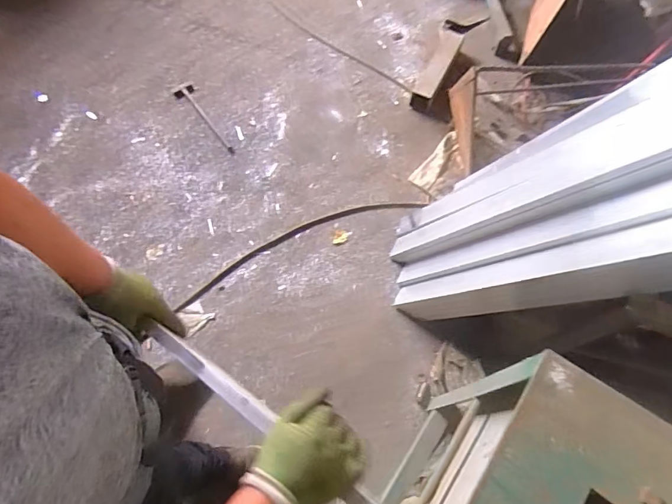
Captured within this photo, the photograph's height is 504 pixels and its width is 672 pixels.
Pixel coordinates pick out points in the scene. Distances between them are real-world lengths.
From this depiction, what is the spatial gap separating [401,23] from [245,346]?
1.41 m

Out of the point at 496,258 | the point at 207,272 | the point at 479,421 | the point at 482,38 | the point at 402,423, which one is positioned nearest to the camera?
the point at 479,421

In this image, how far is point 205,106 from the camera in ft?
5.76

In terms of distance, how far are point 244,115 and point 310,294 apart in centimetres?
75.2

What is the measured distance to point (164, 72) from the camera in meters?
1.81

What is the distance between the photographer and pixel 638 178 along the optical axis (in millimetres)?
801

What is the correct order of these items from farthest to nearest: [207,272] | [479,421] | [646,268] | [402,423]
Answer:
1. [207,272]
2. [402,423]
3. [479,421]
4. [646,268]

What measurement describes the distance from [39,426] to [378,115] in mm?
1592

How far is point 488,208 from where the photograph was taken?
3.821 feet

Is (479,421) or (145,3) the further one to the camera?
(145,3)

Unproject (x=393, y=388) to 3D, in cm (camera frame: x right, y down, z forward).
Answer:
(17.1, 40.5, 137.3)

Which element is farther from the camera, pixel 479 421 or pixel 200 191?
pixel 200 191

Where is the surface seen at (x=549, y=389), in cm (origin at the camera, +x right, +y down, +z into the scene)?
(31.6, 20.4, 68.4)

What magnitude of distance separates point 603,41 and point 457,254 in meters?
0.96

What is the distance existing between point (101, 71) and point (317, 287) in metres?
1.23

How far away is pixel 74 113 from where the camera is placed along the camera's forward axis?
1.74 meters

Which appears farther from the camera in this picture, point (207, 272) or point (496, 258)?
point (207, 272)

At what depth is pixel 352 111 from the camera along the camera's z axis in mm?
1746

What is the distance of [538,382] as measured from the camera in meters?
0.69

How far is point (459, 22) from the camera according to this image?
1861 millimetres

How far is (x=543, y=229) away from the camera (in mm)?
981

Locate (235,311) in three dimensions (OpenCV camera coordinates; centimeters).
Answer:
(-31.9, 18.9, 147.2)

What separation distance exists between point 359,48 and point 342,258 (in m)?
0.88
